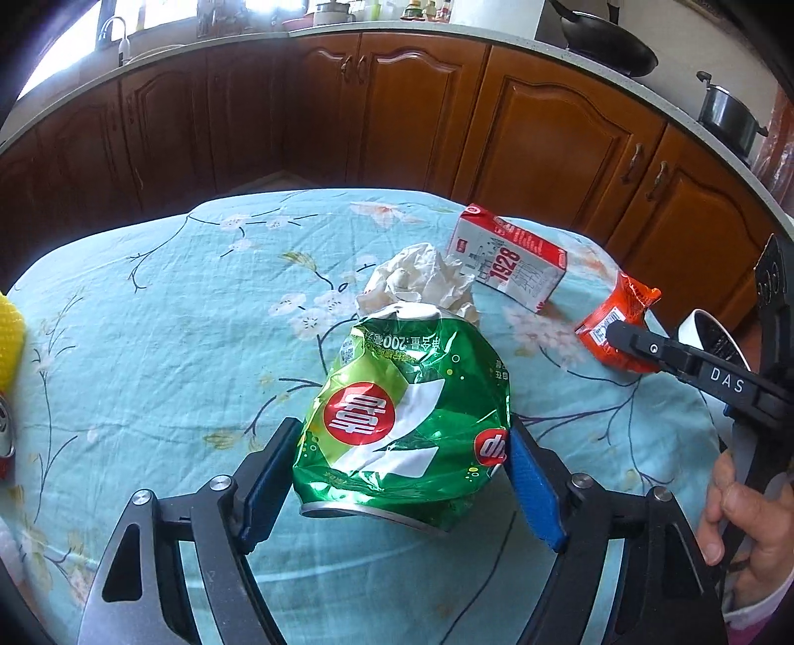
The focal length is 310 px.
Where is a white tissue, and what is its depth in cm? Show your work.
Pixel: (417, 274)
Endpoints: (370, 277), (470, 285)
Apparent size = sqrt((470 - 370)^2 + (285 - 277)^2) = 100 px
Physical size ≈ 5.3 cm
Distance = focal length * physical size / apparent size = 310 * 5.3 / 100 = 16.4 cm
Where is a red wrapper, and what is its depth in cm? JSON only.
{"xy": [629, 301], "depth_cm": 16.2}
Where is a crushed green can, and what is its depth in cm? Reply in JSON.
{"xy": [406, 426], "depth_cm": 10.0}
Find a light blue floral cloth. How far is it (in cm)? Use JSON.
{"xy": [177, 337], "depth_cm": 15.7}
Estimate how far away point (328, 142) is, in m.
0.992
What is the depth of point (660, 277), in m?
0.556
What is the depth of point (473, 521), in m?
0.124
